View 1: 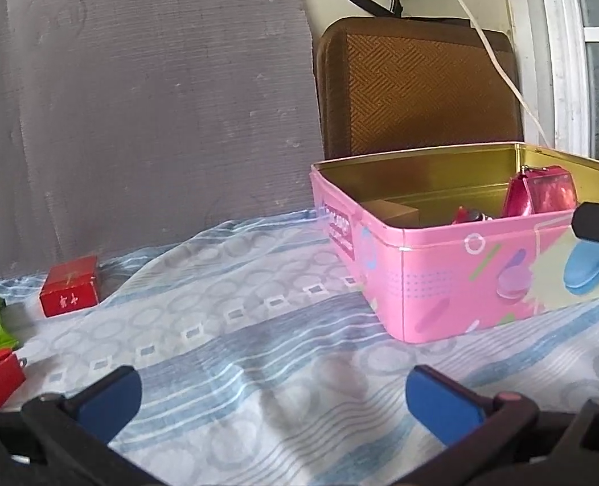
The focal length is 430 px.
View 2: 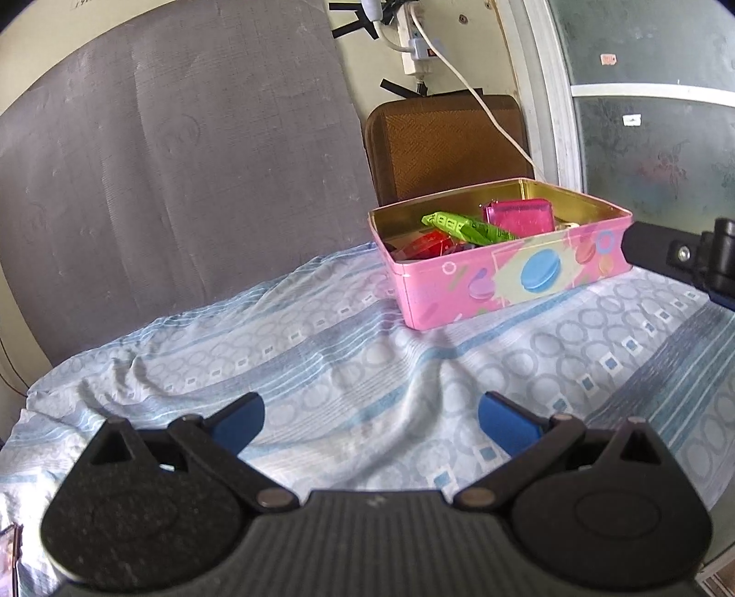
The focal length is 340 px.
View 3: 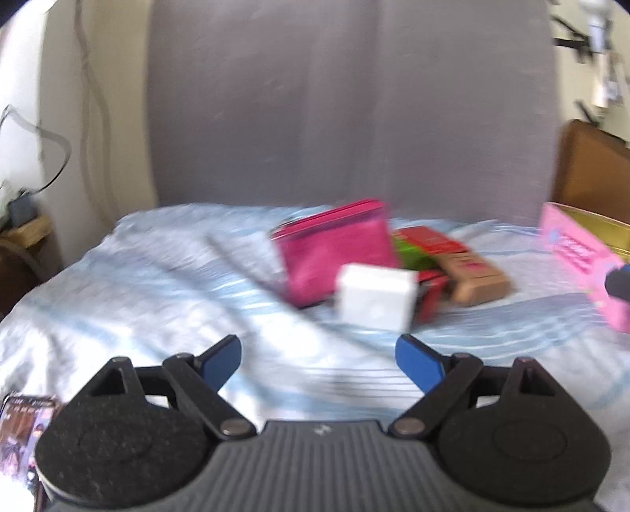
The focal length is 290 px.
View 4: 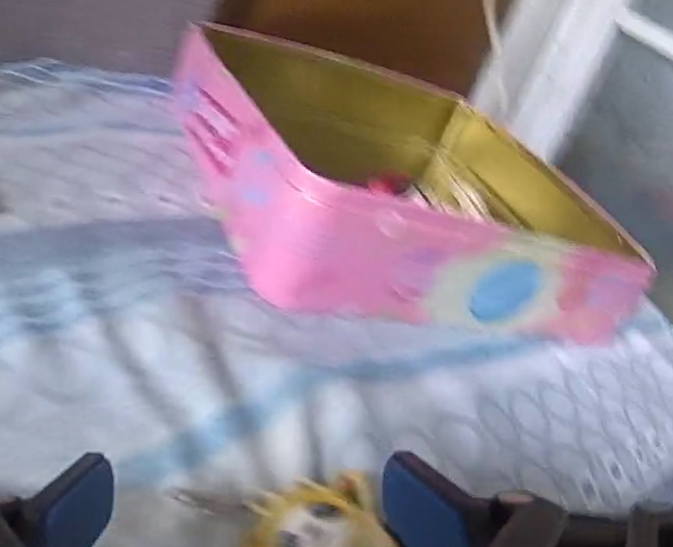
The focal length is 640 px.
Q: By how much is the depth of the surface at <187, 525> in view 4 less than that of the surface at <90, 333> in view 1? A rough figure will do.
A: 97 mm
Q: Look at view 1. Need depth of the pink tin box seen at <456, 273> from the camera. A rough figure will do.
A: 217 mm
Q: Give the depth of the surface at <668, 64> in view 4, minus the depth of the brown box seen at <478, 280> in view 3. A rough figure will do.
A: 337 mm
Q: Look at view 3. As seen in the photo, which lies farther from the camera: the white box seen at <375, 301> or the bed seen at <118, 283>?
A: the bed
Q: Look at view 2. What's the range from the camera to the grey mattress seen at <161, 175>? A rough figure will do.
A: 422 mm
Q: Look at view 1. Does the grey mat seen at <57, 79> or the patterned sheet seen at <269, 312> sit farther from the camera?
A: the grey mat
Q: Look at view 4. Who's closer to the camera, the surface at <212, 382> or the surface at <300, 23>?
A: the surface at <212, 382>
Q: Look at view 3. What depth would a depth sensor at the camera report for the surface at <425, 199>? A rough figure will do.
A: 447 mm
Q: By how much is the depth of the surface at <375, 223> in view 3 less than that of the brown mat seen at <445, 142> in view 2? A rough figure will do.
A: 309 mm
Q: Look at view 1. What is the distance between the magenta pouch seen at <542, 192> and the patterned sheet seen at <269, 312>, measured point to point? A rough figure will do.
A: 250 mm
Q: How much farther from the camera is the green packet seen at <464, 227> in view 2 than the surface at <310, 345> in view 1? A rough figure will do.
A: 77 mm
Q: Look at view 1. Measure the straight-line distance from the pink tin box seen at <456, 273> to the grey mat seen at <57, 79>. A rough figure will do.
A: 422 mm
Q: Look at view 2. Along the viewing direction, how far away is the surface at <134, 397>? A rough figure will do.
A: 315 mm
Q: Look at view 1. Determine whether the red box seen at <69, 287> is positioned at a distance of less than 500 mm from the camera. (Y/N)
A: Y
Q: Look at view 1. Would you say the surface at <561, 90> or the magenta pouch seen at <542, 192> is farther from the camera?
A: the surface at <561, 90>
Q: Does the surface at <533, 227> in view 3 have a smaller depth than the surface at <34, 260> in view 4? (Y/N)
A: N
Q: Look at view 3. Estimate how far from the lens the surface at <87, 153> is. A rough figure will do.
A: 390 mm
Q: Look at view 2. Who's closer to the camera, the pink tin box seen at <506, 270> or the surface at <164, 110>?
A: the pink tin box seen at <506, 270>
